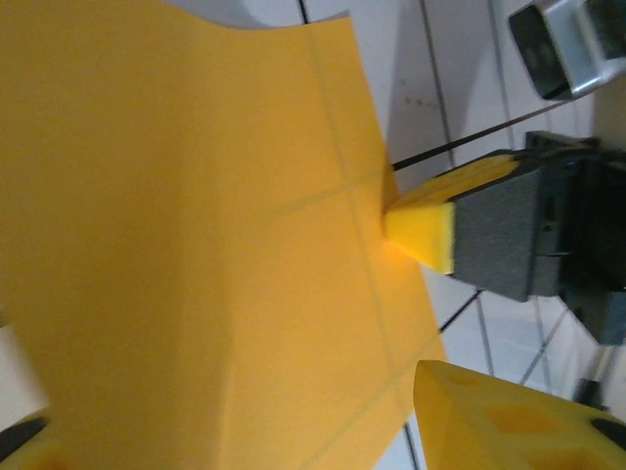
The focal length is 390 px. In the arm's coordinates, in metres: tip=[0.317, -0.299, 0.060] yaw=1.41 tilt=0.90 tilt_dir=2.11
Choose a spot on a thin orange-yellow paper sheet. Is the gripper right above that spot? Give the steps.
Thin orange-yellow paper sheet: at (213, 308)
Spot straight below the gripper: (213, 346)
Gap right in the picture ≈ 0.000 m
Gap up in the picture ≈ 0.013 m
Picture right, in the arm's axes = (cos(yaw), sin(yaw)) = (cos(1.41), sin(1.41)) = (0.160, 0.987)
Picture up, in the arm's axes = (-sin(yaw), cos(yaw)) = (-0.987, 0.160)
Move = gap right · picture right + gap up · picture up = 0.000 · (0.160, 0.987) + 0.013 · (-0.987, 0.160) = (-0.013, 0.002) m
Target = tip + move = (0.317, -0.299) + (-0.013, 0.002) = (0.304, -0.297) m
Distance to move = √((-0.013)² + 0.002²) = 0.013 m
Lined up (within 0.02 m)? 0.013 < 0.02, so yes
